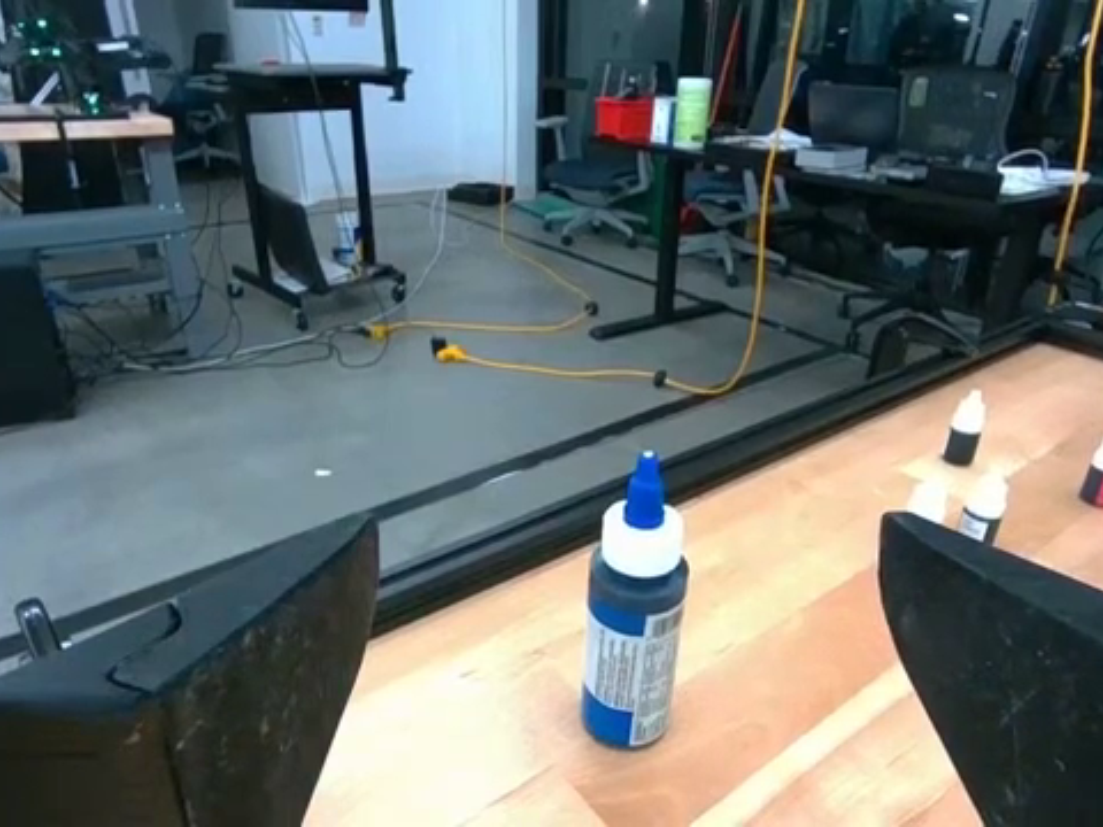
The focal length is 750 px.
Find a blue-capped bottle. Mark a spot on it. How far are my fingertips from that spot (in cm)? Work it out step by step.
Where the fingertips would meet: at (634, 551), depth: about 11.0 cm
Blue-capped bottle: at (637, 566), depth: about 24.4 cm
Ahead = object depth - fingertip depth = 24.4 - 11.0 = 13.4 cm
Right of the fingertips: about 1.4 cm
Down from the fingertips: about 2.8 cm
Total distance = sqrt(ahead^2 + right^2 + down^2) = sqrt(13.4^2 + 1.4^2 + 2.8^2) = 13.8 cm
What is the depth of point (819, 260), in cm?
354.0
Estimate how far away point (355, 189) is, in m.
3.12
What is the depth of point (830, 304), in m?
3.41
